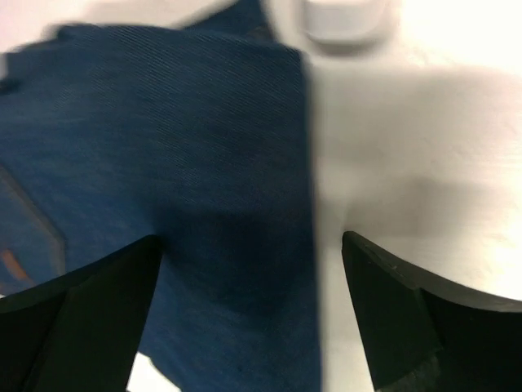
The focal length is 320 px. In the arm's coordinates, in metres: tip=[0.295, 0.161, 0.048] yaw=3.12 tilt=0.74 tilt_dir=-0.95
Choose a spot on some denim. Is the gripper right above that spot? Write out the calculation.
Denim: pixel (140, 131)
Going straight down, the gripper lands at: (251, 240)
Offset right in the picture ≈ -0.040 m
Offset up in the picture ≈ 0.050 m
Picture right, in the arm's axes = (cos(yaw), sin(yaw)) = (cos(3.12), sin(3.12)) = (-1.000, 0.022)
Picture up, in the arm's axes = (-sin(yaw), cos(yaw)) = (-0.022, -1.000)
Move = offset right · picture right + offset up · picture up = -0.040 · (-1.000, 0.022) + 0.050 · (-0.022, -1.000) = (0.039, -0.051) m
Goal = tip + move = (0.295, 0.161) + (0.039, -0.051) = (0.334, 0.110) m
Length of the move = √(0.039² + (-0.051)²) = 0.064 m
Lined up (within 0.02 m)? 0.064 ≥ 0.02, so no
